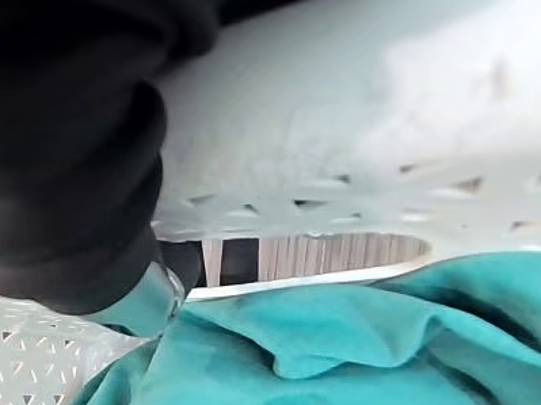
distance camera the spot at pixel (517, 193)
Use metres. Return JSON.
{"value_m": 0.076}
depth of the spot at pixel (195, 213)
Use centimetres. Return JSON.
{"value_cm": 8.8}
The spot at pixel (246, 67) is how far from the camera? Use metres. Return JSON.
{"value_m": 0.065}
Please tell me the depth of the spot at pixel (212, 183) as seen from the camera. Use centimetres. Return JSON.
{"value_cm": 7.6}
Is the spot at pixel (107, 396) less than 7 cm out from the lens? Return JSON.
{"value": false}
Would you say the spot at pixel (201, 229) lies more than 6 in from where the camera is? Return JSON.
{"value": false}
